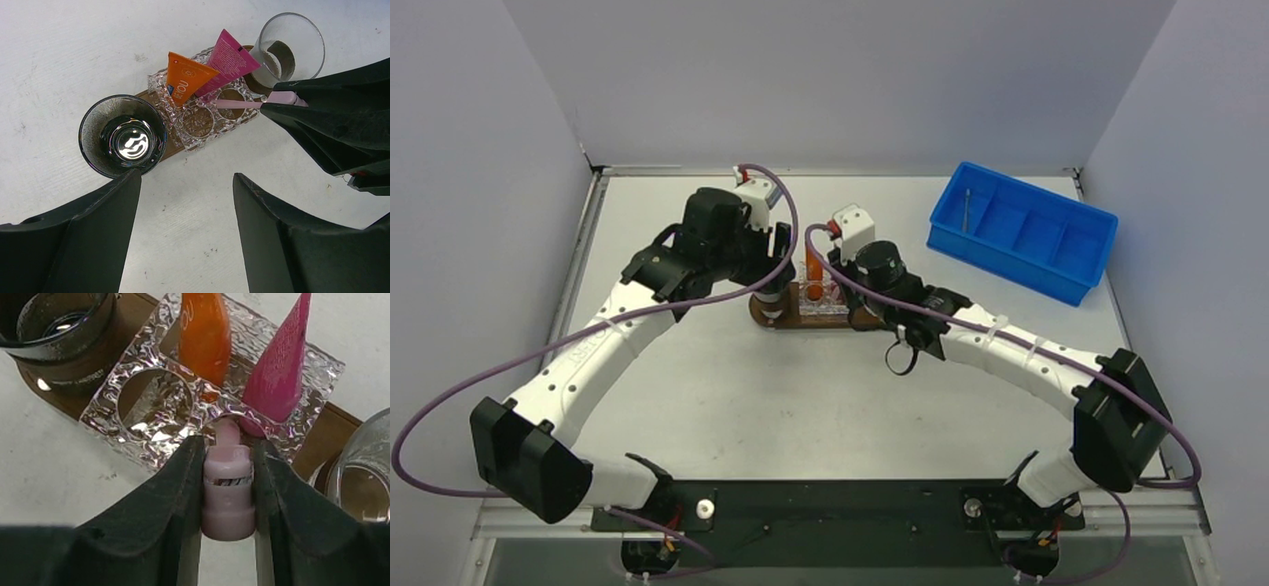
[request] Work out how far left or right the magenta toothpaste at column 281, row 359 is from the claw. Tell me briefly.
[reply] Estimate: 20 millimetres to the right.
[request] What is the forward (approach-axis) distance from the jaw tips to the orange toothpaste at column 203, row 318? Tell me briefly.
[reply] 73 millimetres from the fingertips.
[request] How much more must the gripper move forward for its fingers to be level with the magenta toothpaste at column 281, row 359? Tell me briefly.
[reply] 48 millimetres or so.
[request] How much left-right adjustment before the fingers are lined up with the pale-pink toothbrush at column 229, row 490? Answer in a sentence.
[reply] It's 1 millimetre to the right.
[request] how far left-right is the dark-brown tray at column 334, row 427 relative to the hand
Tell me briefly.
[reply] Maybe 68 millimetres to the right.
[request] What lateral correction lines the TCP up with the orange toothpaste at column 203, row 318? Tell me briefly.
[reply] About 12 millimetres to the left, I think.
